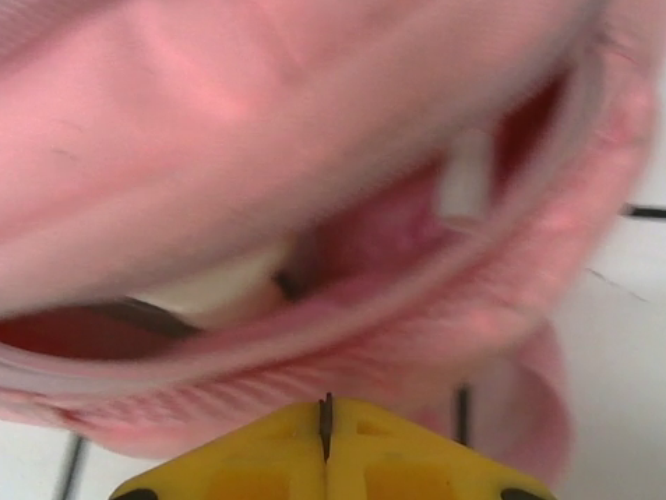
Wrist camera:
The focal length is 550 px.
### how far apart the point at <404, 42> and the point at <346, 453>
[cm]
Roughly 5.8 cm in a straight line.

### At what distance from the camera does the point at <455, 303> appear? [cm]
The depth is 12.3 cm.

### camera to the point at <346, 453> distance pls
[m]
Its depth is about 0.073 m.

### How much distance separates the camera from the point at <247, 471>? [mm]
71 mm.

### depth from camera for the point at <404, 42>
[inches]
I'd estimate 3.2 in.

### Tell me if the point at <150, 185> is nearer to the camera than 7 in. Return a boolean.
True

